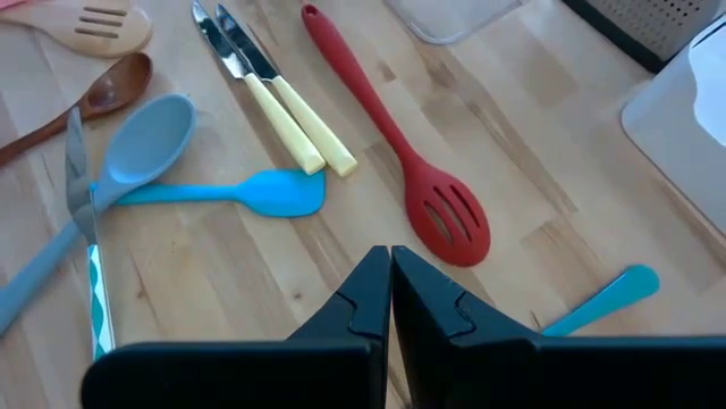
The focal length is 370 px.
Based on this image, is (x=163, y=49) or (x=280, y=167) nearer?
(x=280, y=167)

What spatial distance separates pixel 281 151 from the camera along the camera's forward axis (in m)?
0.308

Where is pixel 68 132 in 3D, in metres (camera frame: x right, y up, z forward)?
(-0.230, 0.054, 0.286)

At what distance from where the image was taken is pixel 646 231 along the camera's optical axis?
28.5cm

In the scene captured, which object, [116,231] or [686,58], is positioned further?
[116,231]

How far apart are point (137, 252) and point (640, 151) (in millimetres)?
415

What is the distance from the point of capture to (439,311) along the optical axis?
6.7 centimetres

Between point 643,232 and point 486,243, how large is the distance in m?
0.126

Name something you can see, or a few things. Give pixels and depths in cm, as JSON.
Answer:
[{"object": "blue spatula", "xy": [244, 193], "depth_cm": 29.3}, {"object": "grey spoon", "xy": [137, 141], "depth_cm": 29.1}]

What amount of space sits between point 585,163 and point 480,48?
13.6 cm

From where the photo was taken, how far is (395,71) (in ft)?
1.078

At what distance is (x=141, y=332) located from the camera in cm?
27.1

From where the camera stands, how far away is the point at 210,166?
1.001 feet

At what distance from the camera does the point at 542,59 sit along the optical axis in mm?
330

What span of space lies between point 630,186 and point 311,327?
326 mm

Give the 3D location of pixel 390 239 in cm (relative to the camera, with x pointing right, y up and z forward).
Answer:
(2.2, -2.9, 28.7)

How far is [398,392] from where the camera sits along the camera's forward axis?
257 mm

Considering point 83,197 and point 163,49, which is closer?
point 83,197
